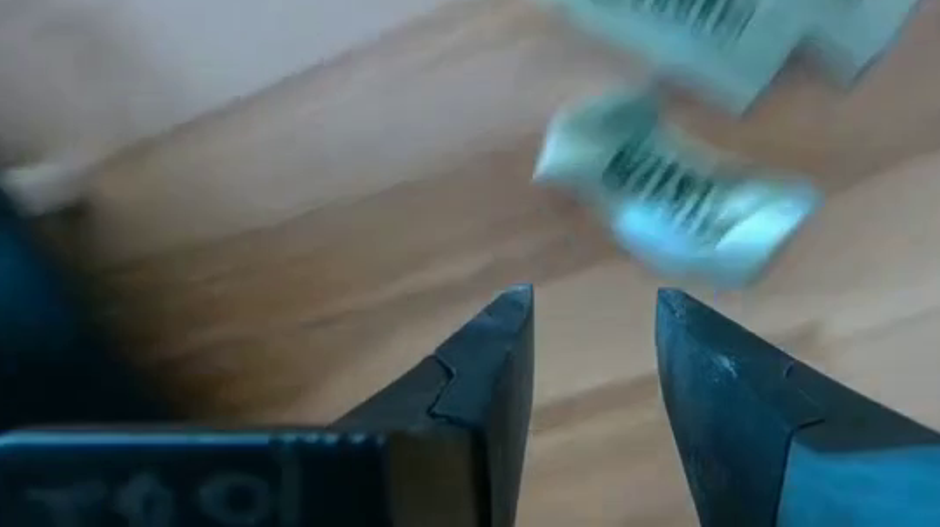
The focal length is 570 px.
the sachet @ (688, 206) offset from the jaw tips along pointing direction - 1 inch
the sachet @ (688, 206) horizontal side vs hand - Right
